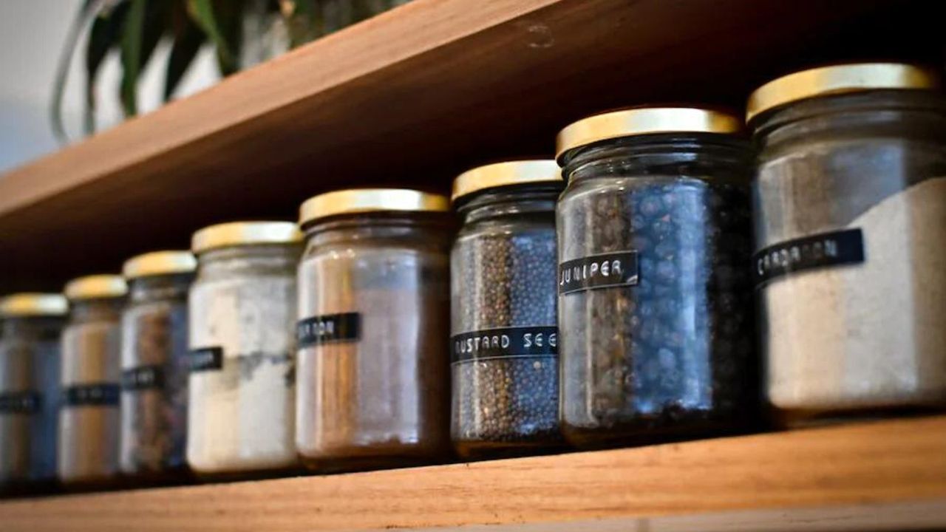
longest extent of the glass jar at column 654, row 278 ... 11.8 cm
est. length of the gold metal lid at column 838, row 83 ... 6.3 cm
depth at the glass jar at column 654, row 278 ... 72.0 cm
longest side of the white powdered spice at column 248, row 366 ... 9.3 cm
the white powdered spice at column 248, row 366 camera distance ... 88.7 cm
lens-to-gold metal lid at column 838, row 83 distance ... 69.8 cm
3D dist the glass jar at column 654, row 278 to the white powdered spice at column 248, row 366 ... 23.5 cm
